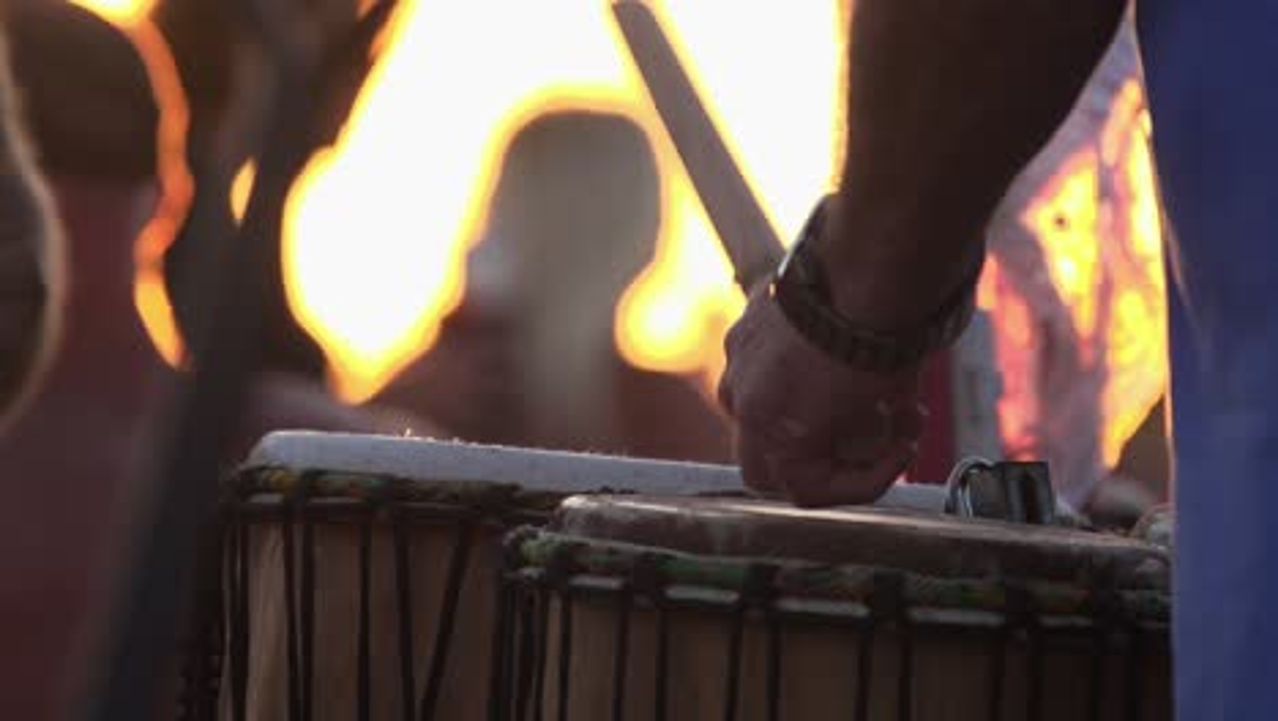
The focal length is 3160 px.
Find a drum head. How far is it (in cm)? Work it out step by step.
Pixel: (869, 539)
Edge pixels: (558, 512), (1170, 566)
Span in pixels = √((1170 - 558)² + (566 - 512)²) = 614 px
Real span ≈ 28.8 cm
Distance from the camera = focal length × real span / span in pixels = 3160 × 28.8 / 614 = 148.2 cm
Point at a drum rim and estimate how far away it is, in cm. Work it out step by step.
Pixel: (817, 583)
Edge pixels: (506, 555), (1167, 610)
Span in pixels = √((1167 - 506)² + (610 - 555)²) = 663 px
Real span ≈ 30.6 cm
Distance from the camera = focal length × real span / span in pixels = 3160 × 30.6 / 663 = 145.8 cm
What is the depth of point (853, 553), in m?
1.480
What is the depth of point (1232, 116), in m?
1.213
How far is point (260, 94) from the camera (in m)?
0.871
